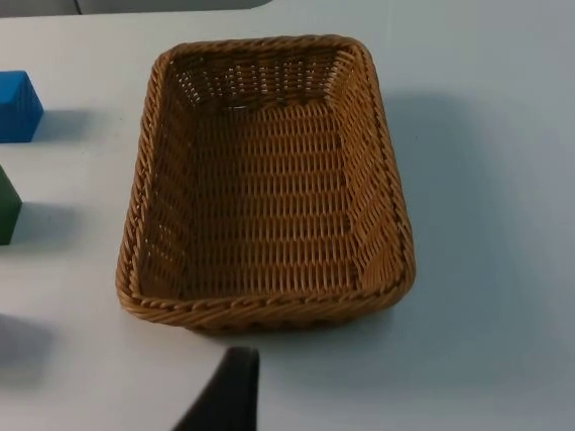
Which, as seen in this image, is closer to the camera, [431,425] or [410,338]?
[431,425]

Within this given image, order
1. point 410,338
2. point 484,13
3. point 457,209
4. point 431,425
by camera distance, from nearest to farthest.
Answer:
point 431,425 < point 410,338 < point 457,209 < point 484,13

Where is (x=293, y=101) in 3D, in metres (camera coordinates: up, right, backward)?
(0.112, 0.005, -0.604)

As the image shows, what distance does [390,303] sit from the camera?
393 millimetres

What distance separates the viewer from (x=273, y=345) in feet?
1.44

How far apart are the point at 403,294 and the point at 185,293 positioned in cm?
16.8

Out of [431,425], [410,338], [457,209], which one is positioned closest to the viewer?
[431,425]

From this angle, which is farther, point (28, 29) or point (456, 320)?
point (28, 29)

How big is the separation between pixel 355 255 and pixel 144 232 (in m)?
0.16

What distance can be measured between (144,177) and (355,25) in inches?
14.14

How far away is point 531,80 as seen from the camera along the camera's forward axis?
24.66 inches

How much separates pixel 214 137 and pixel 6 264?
0.21 meters

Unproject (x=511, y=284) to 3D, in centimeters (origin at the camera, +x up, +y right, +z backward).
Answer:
(-5.2, 16.8, -46.4)

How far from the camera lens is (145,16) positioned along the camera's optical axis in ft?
2.44

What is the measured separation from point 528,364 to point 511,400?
1.19 inches

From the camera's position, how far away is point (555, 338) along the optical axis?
43.2 cm

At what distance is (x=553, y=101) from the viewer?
0.60 m

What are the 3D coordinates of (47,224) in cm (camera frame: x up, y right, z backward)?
(-0.8, -20.5, -52.8)

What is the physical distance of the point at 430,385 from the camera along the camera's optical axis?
41.3 cm

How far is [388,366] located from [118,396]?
0.19m

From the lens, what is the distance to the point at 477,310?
45.0cm

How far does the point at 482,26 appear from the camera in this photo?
693 mm

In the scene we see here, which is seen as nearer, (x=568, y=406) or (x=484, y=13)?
(x=568, y=406)
